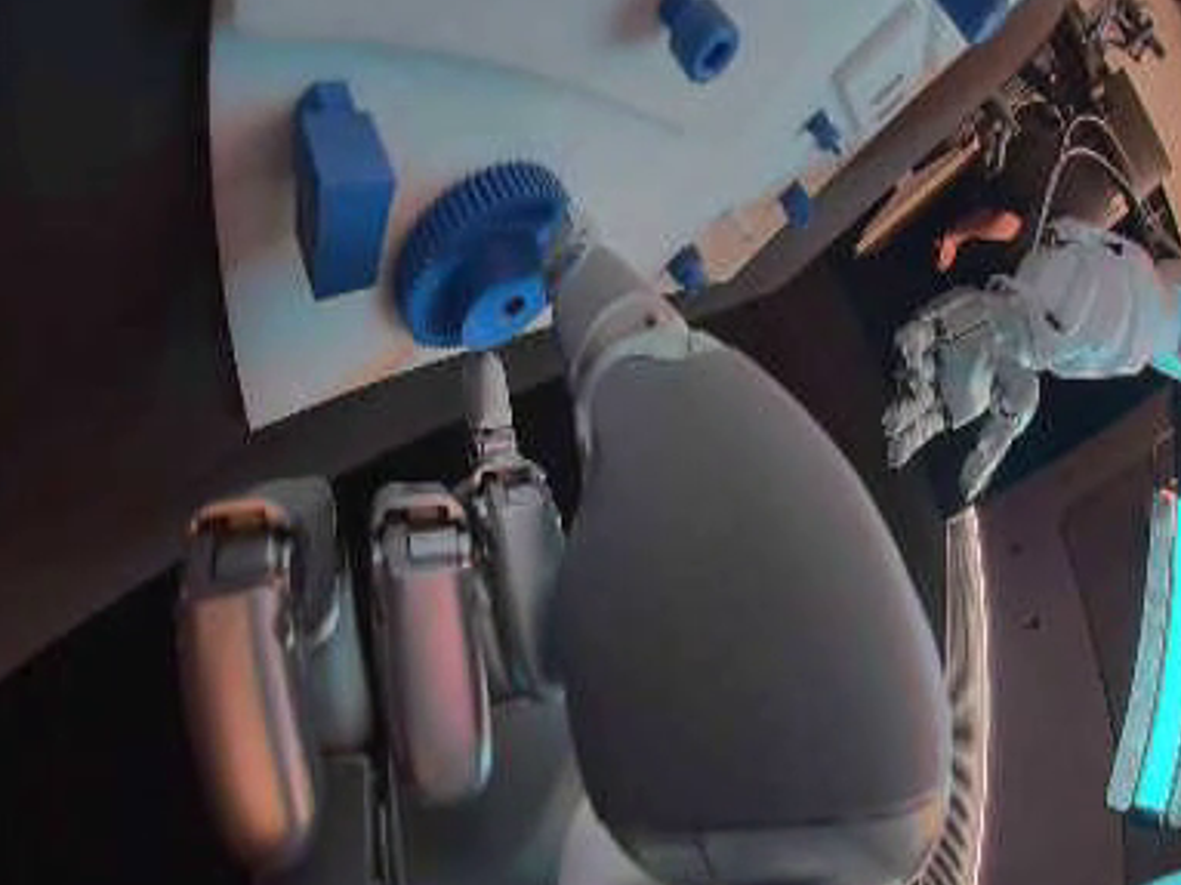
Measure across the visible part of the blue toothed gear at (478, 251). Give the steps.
Real size ~ 4.8 cm
Edge pixels: (455, 345), (500, 165)
Apparent size = sqrt((500 - 455)**2 + (345 - 165)**2) = 186 px
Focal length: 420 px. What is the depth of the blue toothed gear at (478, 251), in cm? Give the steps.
Depth = focal length * real size / apparent size = 420 * 4.8 / 186 = 10.8 cm
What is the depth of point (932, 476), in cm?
240.0
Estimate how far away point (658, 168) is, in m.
0.151
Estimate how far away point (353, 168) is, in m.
0.056
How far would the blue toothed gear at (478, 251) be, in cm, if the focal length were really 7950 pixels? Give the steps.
Depth = focal length * real size / apparent size = 7950 * 4.8 / 186 = 205.2 cm
